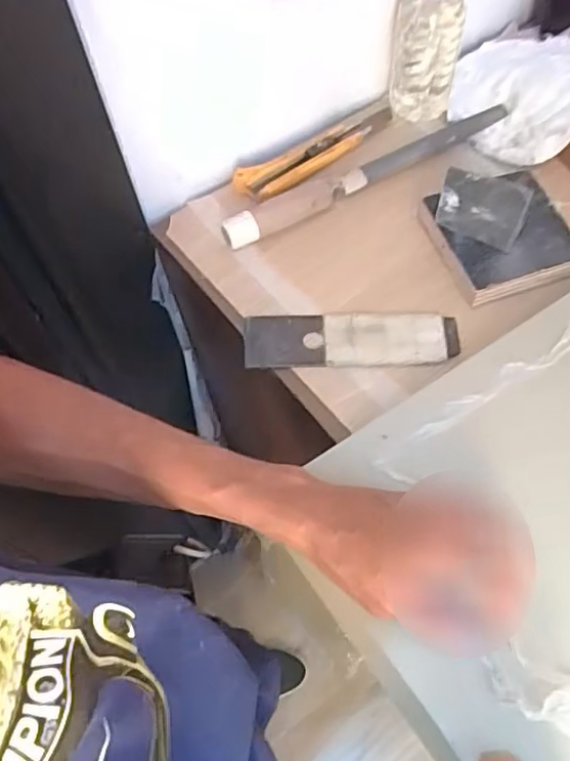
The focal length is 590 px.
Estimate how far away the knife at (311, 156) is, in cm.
60.5
